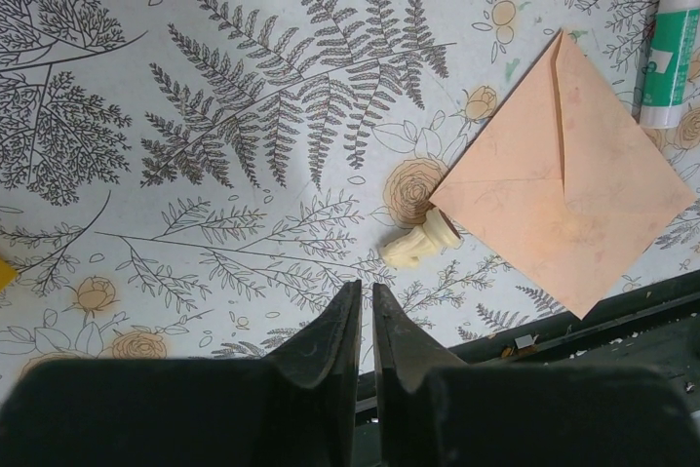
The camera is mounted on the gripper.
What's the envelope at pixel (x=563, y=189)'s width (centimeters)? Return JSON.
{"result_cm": 11.2}

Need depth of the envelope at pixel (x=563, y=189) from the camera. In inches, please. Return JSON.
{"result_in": 9.9}

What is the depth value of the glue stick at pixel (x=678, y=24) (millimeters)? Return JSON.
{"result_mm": 215}

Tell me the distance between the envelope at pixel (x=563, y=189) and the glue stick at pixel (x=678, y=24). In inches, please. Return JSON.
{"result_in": 3.9}

